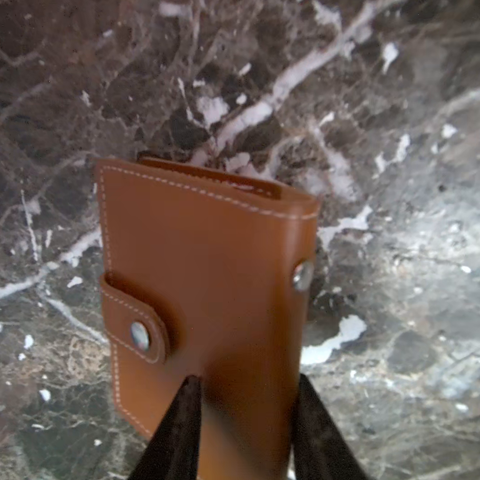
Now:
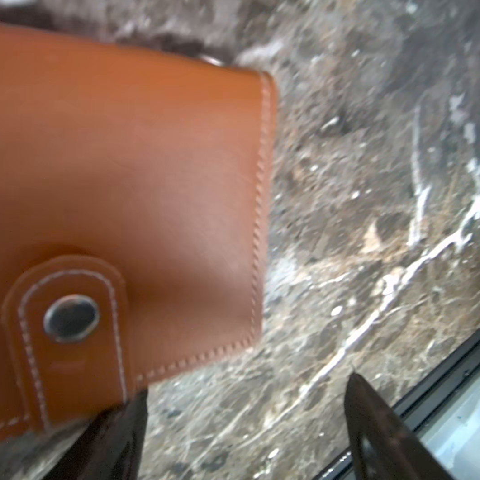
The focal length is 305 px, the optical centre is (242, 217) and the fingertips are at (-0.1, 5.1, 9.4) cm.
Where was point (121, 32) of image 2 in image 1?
[325, 121]
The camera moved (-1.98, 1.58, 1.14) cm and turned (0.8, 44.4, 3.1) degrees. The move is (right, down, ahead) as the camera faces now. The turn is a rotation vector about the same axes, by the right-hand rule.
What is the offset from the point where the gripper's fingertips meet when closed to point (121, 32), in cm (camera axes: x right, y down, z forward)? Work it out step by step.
Match in image 1: (325, 121)
Lens distortion: small
Without the rotation = (325, 121) rotated by (-0.8, -44.4, -3.1) degrees = (66, 118)
Disparity in y = 118 - 32 = 86 px
Pixels from centre = 118 - 217 = -99 px
Depth = (focal length × move down - pixels from centre × move ahead) / disparity = (305 × 1.58 - (-99) × 1.14) / 86 = (481.9 - (-112.86)) / 86 = 594.76 / 86 = 6.9 cm
Right of the camera ≈ -2.7 cm
Down from the camera ≈ -3.9 cm
Offset = (right, down, depth) - fingertips = (-2.7, -3.9, 6.9) - (-0.1, 5.1, 9.4) = (-2.6, -9.0, -2.5) cm
Between the fingers? no
